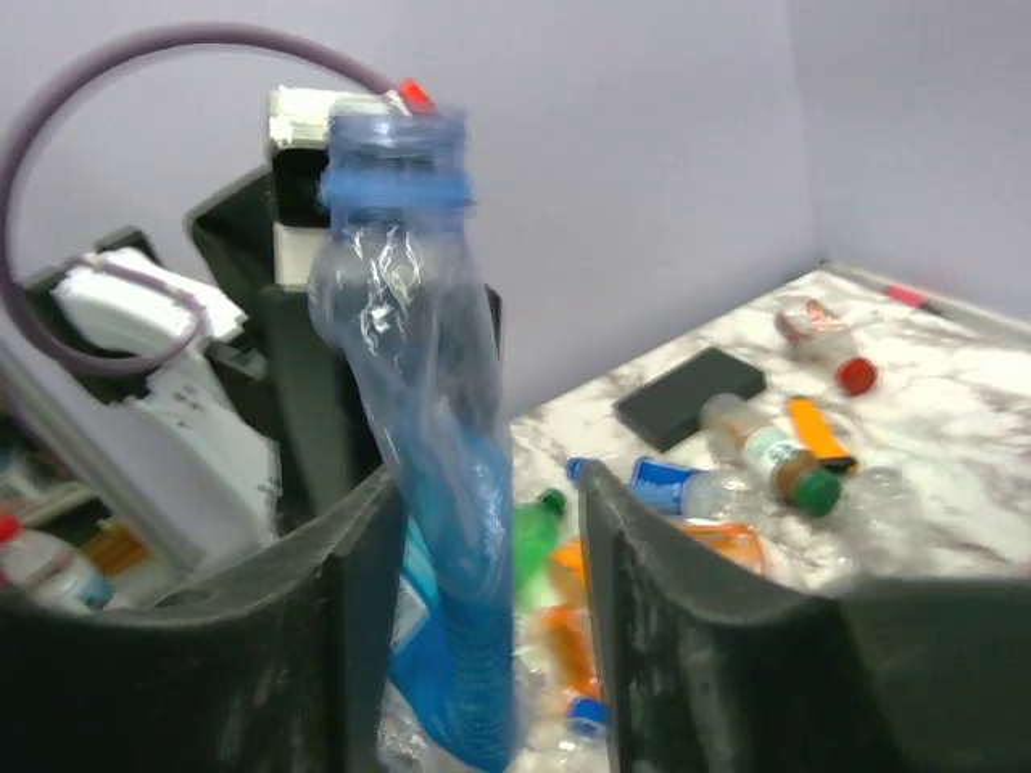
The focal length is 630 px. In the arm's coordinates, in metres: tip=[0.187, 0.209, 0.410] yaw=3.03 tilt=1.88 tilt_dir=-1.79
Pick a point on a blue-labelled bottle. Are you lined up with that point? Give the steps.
Blue-labelled bottle: pixel (395, 285)
Going straight down, the gripper lands at: (495, 473)
Offset right in the picture ≈ -0.006 m
Offset up in the picture ≈ 0.012 m
Picture right, in the arm's axes = (cos(yaw), sin(yaw)) = (cos(3.03), sin(3.03)) = (-0.994, 0.111)
Picture up, in the arm's axes = (-sin(yaw), cos(yaw)) = (-0.111, -0.994)
Move = offset right · picture right + offset up · picture up = -0.006 · (-0.994, 0.111) + 0.012 · (-0.111, -0.994) = (0.005, -0.013) m
Target = tip + move = (0.187, 0.209) + (0.005, -0.013) = (0.192, 0.196) m
Length of the move = √(0.005² + (-0.013)²) = 0.014 m
Lined up (within 0.02 m)? 0.014 < 0.02, so yes
